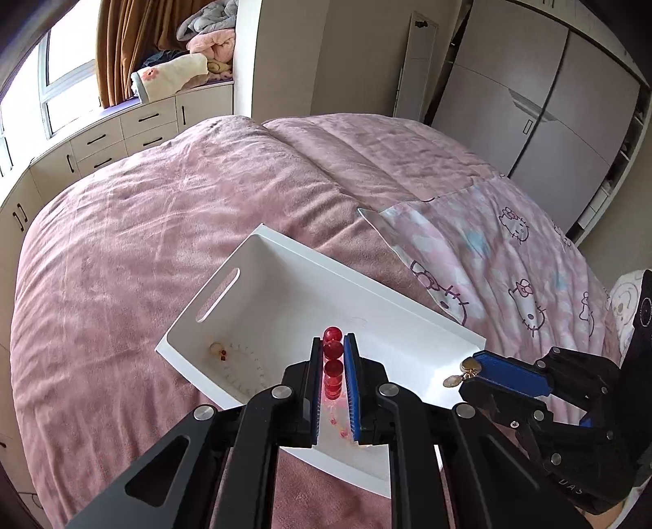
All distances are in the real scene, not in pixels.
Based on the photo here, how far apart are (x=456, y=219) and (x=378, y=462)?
21.53 inches

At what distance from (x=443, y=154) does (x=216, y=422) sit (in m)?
1.07

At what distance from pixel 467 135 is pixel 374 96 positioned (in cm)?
93.3

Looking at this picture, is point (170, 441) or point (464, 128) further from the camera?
point (464, 128)

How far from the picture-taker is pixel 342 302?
0.29 metres

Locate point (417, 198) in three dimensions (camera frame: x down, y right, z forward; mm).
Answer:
(-203, 219, 568)

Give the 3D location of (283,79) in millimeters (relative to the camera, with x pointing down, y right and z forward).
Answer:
(-1097, -246, 1015)

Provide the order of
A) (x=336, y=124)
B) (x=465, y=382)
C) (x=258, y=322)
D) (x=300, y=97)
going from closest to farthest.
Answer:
(x=465, y=382)
(x=258, y=322)
(x=336, y=124)
(x=300, y=97)

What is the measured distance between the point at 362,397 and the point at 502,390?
0.09 m

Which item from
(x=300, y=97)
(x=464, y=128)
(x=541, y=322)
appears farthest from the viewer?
(x=464, y=128)

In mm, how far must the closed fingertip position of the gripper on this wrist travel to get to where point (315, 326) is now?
204

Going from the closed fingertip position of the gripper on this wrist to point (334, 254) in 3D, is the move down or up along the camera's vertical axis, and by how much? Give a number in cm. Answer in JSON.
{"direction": "up", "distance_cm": 7.4}

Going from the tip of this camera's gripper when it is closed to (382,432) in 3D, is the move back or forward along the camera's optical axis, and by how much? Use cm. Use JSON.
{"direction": "back", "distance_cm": 6.5}

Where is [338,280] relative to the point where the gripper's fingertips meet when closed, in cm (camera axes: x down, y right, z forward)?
(-3.6, 1.0, 13.4)

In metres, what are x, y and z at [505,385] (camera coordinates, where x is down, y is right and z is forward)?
(0.057, 0.096, 0.103)

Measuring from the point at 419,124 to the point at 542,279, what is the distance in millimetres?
958

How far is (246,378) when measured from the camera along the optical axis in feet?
0.93

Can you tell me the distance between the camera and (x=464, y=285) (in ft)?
1.24

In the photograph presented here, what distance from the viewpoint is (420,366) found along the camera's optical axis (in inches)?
12.16

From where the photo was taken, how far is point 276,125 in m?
0.71

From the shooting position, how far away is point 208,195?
1.419ft

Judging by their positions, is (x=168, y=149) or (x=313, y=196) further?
(x=168, y=149)

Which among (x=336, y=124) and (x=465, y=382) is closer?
(x=465, y=382)

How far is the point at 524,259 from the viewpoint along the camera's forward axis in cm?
55.5

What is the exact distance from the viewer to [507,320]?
369mm

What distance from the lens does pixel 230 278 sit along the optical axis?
0.32m

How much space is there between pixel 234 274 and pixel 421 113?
240.4 centimetres
